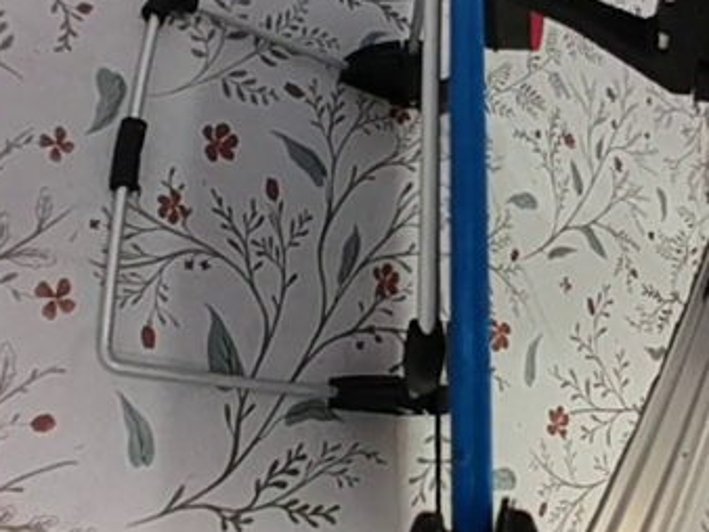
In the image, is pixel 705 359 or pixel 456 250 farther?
pixel 705 359

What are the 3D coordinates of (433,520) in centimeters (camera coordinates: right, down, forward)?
(1.0, 3.4, 9.2)

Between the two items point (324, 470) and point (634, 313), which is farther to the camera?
point (634, 313)

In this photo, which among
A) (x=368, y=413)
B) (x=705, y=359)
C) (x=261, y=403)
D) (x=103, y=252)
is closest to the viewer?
(x=103, y=252)

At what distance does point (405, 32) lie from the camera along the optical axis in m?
0.363

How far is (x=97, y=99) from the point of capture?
0.253 metres

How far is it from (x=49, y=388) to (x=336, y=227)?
0.141 metres

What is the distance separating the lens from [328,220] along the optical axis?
307 millimetres

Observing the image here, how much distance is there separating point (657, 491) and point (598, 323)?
117 millimetres

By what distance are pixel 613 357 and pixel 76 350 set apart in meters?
0.309

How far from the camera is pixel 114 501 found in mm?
227

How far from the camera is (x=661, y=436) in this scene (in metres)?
0.424

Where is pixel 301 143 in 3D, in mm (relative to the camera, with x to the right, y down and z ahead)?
(-24, -53, 307)

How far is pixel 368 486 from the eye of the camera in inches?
11.39

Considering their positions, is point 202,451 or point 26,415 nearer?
point 26,415

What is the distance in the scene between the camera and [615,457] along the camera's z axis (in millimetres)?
392

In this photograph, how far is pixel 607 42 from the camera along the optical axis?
21.4 cm

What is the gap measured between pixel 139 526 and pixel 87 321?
72 millimetres

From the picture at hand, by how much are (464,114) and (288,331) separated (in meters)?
0.190

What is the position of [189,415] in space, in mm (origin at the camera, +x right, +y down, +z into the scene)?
(-60, 54, 251)

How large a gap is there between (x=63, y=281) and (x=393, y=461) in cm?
15.3

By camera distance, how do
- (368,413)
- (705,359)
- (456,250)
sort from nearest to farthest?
(456,250), (368,413), (705,359)

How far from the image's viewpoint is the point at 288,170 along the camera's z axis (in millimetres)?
301
